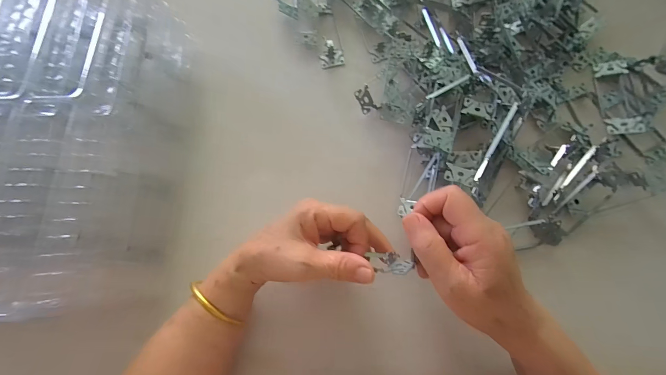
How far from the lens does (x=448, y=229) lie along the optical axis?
0.802ft

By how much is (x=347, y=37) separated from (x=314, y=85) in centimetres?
8.5

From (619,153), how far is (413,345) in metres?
0.348

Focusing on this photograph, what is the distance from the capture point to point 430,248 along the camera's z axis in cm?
22.6

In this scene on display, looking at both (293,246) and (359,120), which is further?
(359,120)

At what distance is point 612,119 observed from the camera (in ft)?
1.157

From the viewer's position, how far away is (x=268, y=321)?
32.8cm

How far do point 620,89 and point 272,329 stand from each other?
53.1 centimetres

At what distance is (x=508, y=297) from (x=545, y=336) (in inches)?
1.95

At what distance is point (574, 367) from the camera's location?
0.227 meters

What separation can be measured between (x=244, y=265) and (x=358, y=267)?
0.105 m

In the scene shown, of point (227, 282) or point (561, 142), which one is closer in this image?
point (227, 282)

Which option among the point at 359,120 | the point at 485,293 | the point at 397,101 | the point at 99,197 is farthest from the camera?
the point at 359,120

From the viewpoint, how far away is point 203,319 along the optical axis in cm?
25.9

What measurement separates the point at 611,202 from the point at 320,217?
0.337 m

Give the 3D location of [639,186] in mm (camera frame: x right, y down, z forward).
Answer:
(360, -1, 330)

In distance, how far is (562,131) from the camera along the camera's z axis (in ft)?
1.156

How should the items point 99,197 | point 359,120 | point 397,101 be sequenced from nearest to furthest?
point 99,197, point 397,101, point 359,120

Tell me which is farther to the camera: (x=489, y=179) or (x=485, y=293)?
(x=489, y=179)

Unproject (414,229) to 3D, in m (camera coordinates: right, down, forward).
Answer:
(0.069, 0.035, 0.239)

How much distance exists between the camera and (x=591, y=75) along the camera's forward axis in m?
0.372

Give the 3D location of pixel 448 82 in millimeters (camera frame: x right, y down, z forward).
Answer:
(140, -127, 341)

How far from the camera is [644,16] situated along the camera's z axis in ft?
1.375
